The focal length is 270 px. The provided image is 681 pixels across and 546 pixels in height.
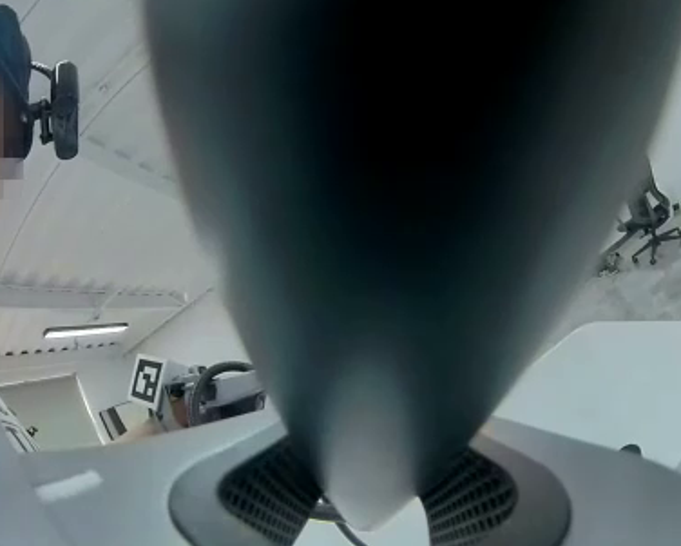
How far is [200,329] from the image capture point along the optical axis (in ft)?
13.79

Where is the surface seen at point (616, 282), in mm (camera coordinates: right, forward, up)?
(2917, 2056, -105)

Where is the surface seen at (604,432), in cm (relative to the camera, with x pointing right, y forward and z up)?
(63.7, 43.4, -40.5)

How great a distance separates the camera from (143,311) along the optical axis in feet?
12.81

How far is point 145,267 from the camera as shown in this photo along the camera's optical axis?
9.995 ft

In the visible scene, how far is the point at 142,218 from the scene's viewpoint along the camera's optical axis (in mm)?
2332

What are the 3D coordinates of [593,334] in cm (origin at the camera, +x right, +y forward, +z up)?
(101.3, 82.0, -25.7)

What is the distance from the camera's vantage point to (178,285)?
3885 millimetres

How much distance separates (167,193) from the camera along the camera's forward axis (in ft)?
6.74

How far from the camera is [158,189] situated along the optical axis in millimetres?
1960

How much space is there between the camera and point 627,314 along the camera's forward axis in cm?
151.6

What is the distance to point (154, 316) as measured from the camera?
13.694 ft
